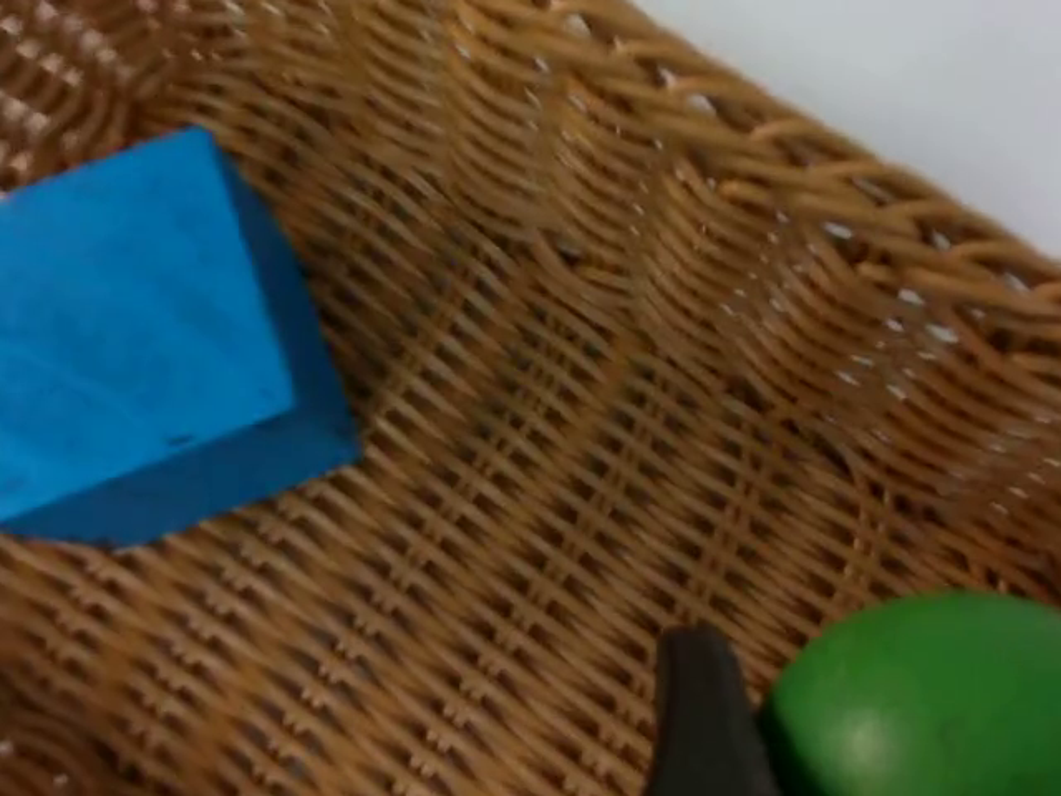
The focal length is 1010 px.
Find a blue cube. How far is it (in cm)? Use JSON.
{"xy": [171, 390], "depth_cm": 14.4}
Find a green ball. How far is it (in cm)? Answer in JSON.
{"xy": [925, 695], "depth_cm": 9.6}
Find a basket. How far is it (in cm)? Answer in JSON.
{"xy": [683, 364], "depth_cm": 19.6}
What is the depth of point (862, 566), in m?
0.189
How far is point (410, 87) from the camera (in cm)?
18.8
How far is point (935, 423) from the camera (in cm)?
17.6
